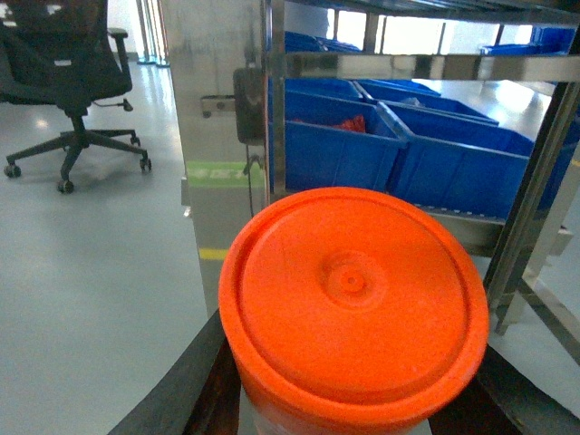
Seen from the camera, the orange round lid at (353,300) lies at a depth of 6.6 centimetres.
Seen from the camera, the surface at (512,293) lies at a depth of 86.9 centimetres.
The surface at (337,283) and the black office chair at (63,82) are 175.6 centimetres apart.
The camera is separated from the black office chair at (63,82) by 143.9 centimetres.
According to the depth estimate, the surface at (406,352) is 6.2 centimetres from the camera.
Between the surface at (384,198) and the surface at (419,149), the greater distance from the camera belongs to the surface at (419,149).
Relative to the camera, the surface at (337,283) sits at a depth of 6.7 centimetres.
